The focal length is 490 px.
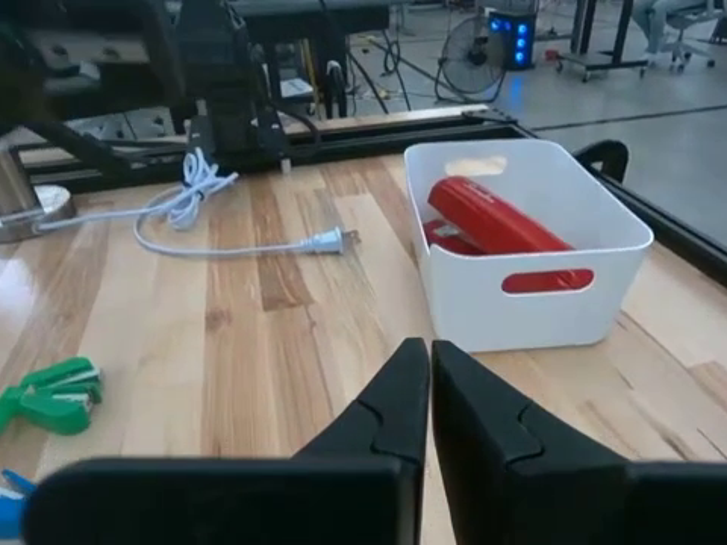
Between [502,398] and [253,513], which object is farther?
[502,398]

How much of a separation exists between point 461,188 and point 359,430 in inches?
14.33

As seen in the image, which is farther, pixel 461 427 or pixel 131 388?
pixel 131 388

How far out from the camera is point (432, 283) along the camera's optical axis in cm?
32.3

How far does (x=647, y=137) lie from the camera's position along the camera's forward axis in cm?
327.6

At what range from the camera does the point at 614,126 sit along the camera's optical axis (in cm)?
348.8

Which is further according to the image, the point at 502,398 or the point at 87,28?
the point at 87,28

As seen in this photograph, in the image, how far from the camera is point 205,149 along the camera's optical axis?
0.60 metres

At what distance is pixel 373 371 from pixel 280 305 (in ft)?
0.34

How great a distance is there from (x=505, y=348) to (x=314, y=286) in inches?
6.38

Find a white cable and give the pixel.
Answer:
(327, 242)

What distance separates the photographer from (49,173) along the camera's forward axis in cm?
60.0

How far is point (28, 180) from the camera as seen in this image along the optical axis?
509 millimetres

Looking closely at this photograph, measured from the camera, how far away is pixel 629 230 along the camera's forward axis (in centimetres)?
32.1

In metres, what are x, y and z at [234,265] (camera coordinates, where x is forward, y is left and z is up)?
(0.443, 0.114, 0.006)

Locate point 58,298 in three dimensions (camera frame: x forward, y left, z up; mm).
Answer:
(411, 248, -22)

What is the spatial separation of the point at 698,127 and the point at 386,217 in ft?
12.54

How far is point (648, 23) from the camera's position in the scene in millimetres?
4658
